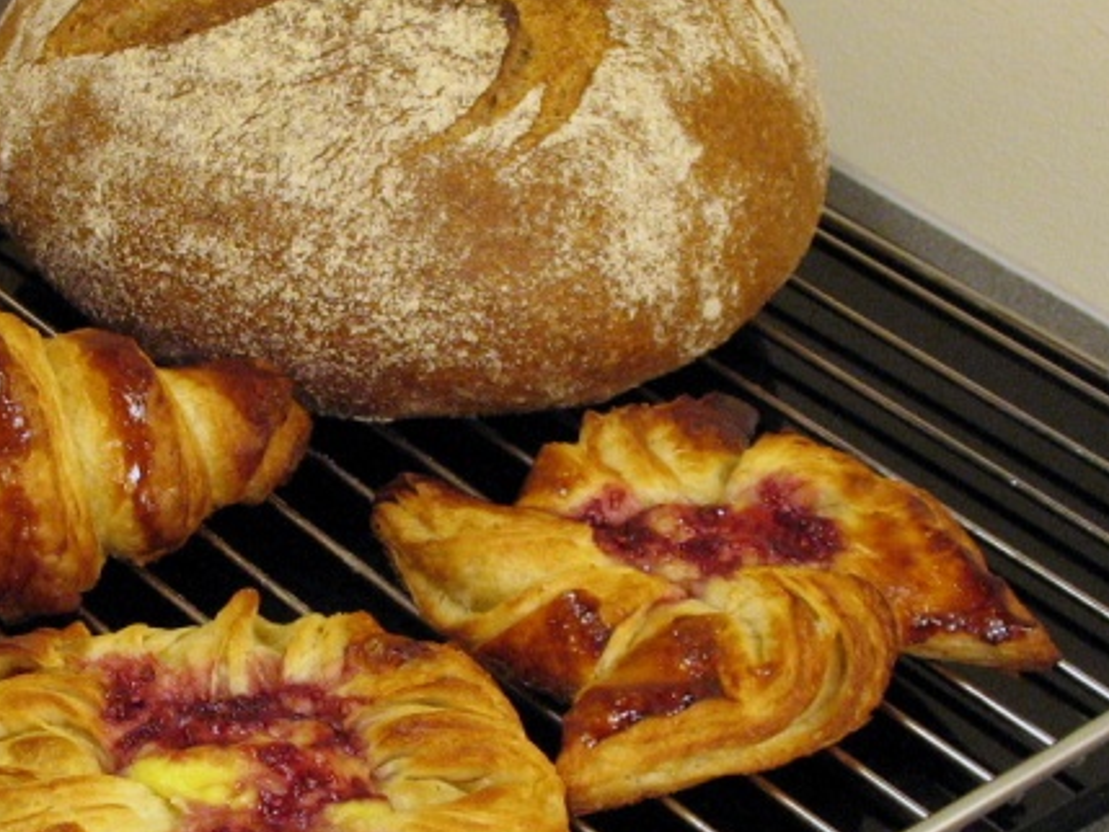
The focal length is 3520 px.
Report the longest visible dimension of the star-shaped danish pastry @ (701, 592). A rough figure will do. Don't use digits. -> one hundred thirty-three millimetres
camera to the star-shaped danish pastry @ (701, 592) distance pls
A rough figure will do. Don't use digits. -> seven hundred fifteen millimetres
